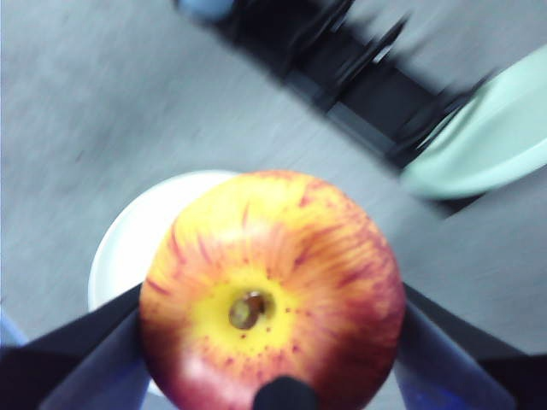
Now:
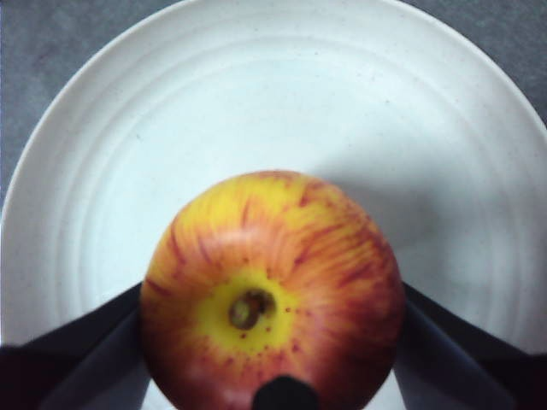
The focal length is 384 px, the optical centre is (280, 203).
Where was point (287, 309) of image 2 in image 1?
moved
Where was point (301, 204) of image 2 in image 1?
moved
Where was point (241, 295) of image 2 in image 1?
moved
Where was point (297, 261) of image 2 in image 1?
moved
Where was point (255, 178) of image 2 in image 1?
moved
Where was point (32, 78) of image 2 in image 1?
[99, 196]
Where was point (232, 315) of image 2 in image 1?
moved
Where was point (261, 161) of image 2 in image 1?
hidden
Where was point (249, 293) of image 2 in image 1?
moved
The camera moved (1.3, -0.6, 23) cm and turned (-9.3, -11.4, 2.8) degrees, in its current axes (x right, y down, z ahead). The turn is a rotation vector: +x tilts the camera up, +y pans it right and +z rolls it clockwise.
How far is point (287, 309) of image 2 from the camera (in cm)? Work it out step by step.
Same point in image 1: it moved, so can't triangulate
Depth ≈ 8.2 cm
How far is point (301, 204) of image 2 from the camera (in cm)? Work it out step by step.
Same point in image 1: it moved, so can't triangulate
Depth ≈ 8.5 cm
